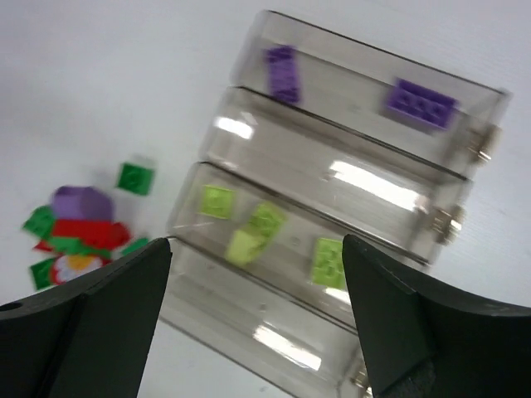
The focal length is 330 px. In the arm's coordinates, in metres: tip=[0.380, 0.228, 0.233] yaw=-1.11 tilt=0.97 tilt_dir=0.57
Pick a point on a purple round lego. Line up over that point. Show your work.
Purple round lego: at (72, 202)
Spot straight below the gripper: (295, 234)
Offset right in the image ~ -0.222 m
Offset up in the image ~ 0.036 m
Image right, in the arm's axes = (cos(yaw), sin(yaw)) = (cos(-1.11), sin(-1.11)) = (0.445, -0.896)
Image up, in the arm's axes = (-sin(yaw), cos(yaw)) = (0.896, 0.445)
Move = offset right * image right + offset up * image up = -0.222 * (0.445, -0.896) + 0.036 * (0.896, 0.445) = (-0.067, 0.215) m
New position = tip + move = (0.380, 0.228) + (-0.067, 0.215) = (0.313, 0.443) m
Length of the move = sqrt((-0.067)**2 + 0.215**2) = 0.225 m
Lined up before the move (within 0.02 m)? 0.225 >= 0.02, so no
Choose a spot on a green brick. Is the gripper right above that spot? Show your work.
Green brick: at (135, 180)
Spot straight below the gripper: (295, 234)
Offset right in the image ~ -0.176 m
Offset up in the image ~ 0.063 m
Image right, in the arm's axes = (cos(yaw), sin(yaw)) = (cos(-1.11), sin(-1.11)) = (0.445, -0.896)
Image up, in the arm's axes = (-sin(yaw), cos(yaw)) = (0.896, 0.445)
Move = offset right * image right + offset up * image up = -0.176 * (0.445, -0.896) + 0.063 * (0.896, 0.445) = (-0.022, 0.186) m
New position = tip + move = (0.380, 0.228) + (-0.022, 0.186) = (0.358, 0.414) m
Length of the move = sqrt((-0.022)**2 + 0.186**2) = 0.187 m
Lined up (within 0.02 m)? 0.187 >= 0.02, so no
